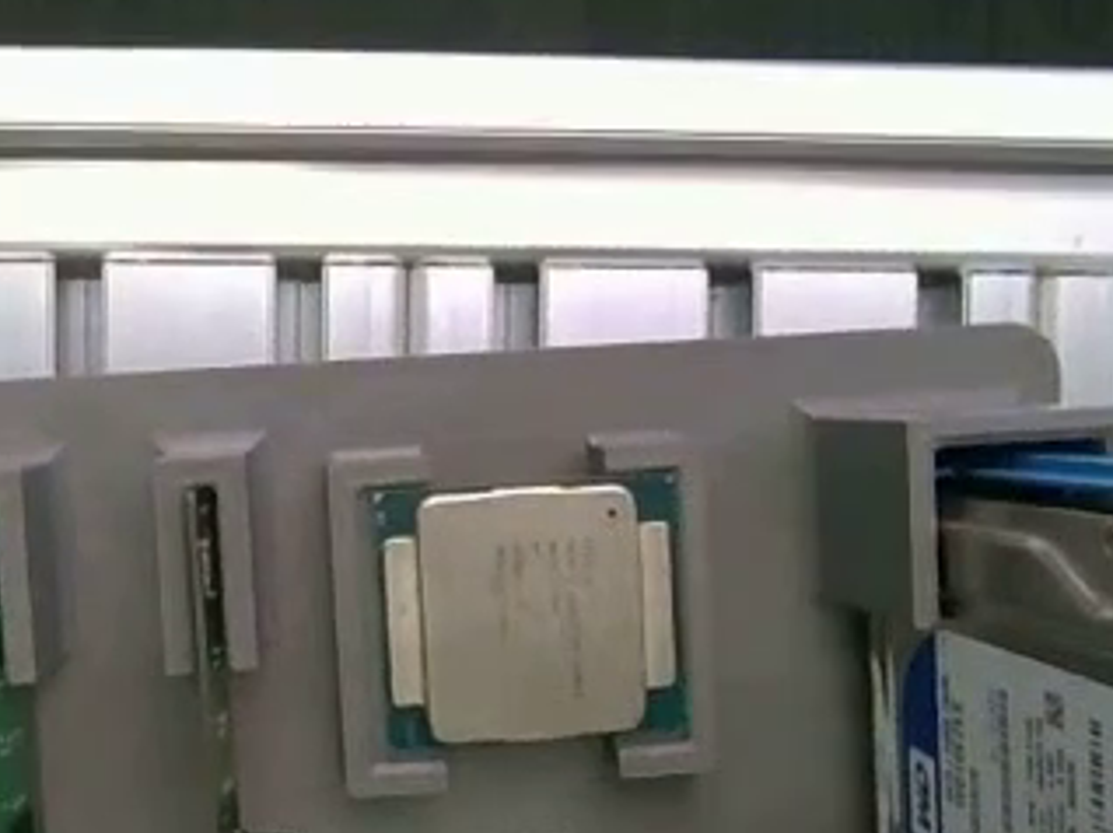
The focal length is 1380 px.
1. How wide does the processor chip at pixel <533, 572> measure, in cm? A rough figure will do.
4 cm.
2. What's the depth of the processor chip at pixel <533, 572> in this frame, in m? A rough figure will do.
0.23 m.
